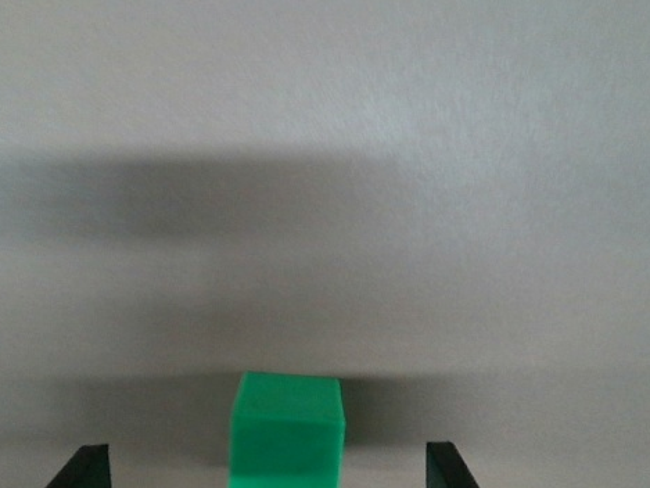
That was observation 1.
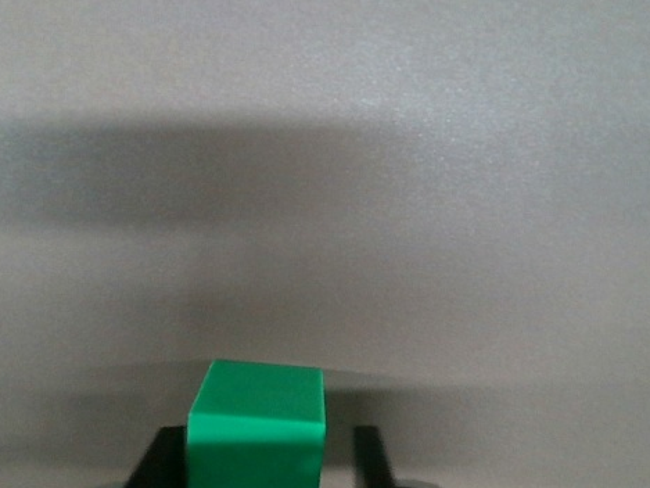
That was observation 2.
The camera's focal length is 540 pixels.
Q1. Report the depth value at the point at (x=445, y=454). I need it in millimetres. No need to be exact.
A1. 168

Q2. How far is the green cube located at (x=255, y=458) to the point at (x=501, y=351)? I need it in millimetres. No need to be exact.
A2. 79

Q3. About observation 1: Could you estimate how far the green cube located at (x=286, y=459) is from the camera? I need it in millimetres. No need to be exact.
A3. 161

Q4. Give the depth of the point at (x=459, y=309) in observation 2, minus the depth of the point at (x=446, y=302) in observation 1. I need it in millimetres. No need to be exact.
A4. -28

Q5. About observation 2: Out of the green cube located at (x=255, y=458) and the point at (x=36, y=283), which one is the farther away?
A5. point at (x=36, y=283)

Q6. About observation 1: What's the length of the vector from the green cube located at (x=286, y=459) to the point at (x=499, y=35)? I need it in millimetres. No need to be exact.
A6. 149

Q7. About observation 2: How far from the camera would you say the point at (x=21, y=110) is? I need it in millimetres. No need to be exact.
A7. 145

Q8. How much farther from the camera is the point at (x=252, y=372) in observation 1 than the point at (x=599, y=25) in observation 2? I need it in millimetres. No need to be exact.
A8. 44

